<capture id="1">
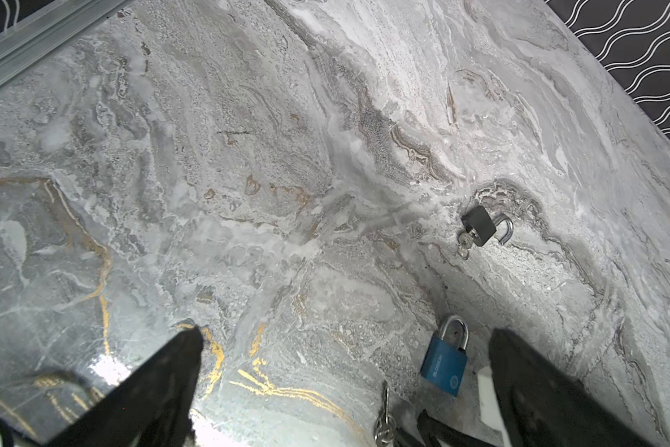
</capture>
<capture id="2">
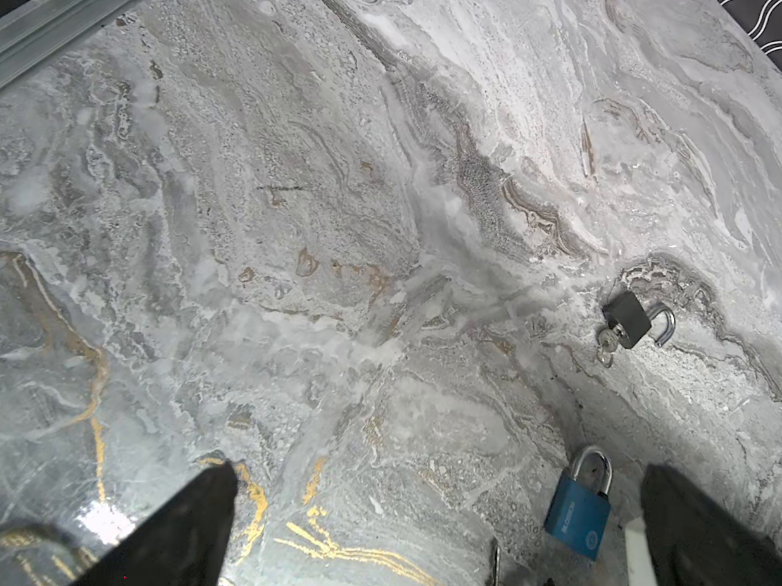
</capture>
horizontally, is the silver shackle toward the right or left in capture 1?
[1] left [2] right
2

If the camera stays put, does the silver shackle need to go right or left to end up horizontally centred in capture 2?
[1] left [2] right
1

